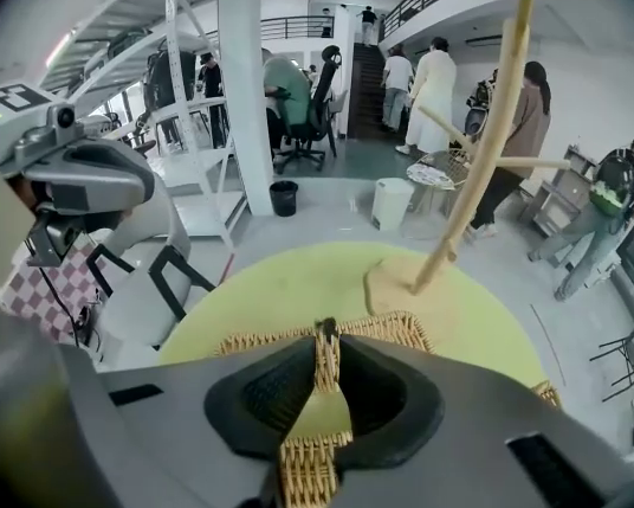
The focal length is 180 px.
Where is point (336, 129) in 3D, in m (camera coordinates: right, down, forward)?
(0.314, -2.175, 2.706)

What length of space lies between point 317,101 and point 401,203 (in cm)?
117.4

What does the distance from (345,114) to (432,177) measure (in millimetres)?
2210

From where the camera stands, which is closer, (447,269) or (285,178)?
(447,269)

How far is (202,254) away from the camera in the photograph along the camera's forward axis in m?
1.365

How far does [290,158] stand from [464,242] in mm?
1940

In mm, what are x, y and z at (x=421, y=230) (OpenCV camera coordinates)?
(988, -220, 1511)

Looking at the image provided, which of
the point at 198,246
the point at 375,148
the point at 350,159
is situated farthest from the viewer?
the point at 375,148

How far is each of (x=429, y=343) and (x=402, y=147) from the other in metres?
2.971

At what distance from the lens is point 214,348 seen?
0.221m

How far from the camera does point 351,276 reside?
299 mm

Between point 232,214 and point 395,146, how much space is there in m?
2.744

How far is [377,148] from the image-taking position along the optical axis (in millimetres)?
2350

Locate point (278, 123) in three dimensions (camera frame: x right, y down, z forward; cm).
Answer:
(-36.4, -116.2, 137.0)

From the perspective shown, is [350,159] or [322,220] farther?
[350,159]

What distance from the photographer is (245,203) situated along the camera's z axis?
1602 mm

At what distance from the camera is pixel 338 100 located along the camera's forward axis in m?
1.600

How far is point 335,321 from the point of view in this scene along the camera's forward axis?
0.807ft

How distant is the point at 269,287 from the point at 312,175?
1558 millimetres

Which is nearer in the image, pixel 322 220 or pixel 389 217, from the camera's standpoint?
pixel 389 217

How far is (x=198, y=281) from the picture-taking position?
64.8 cm

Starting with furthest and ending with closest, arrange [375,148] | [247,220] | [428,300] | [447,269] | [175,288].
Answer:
[375,148], [247,220], [175,288], [447,269], [428,300]

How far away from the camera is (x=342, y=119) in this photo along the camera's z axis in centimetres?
256.4
